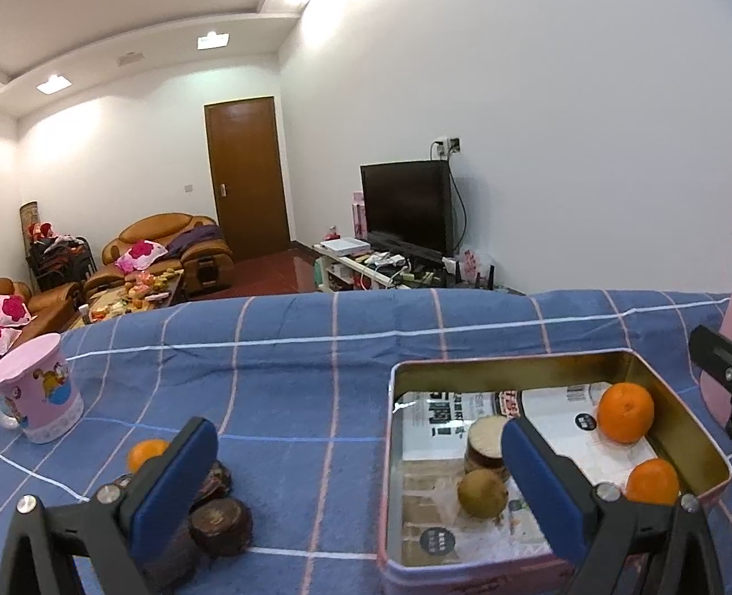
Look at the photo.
Q: How far off is pixel 202,348 from whoever took this picture?
[A] 513 millimeters
[B] 291 millimeters
A: B
Q: the depth at pixel 126,307?
[A] 735 millimeters
[B] 1513 millimeters
A: B
Q: Seen from the camera, which is farther off, pixel 281,106 or pixel 449,485?
[A] pixel 449,485
[B] pixel 281,106
A: B
Q: At what distance from the camera does pixel 207,537 appear?
[A] 129 millimeters
[B] 249 millimeters
A: A
